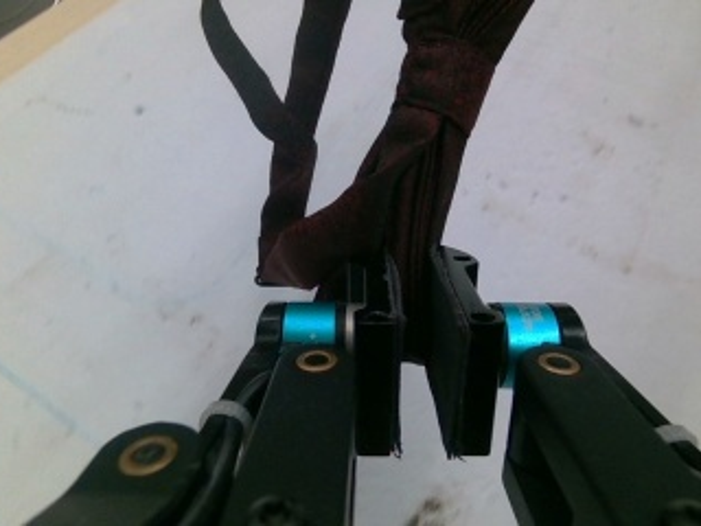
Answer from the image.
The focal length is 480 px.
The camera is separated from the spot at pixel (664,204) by 234 mm.
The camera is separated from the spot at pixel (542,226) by 230 mm.
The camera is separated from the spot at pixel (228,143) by 266 mm.
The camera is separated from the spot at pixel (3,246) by 238 mm.
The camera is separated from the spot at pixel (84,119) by 280 mm.
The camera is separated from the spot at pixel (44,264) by 232 mm.
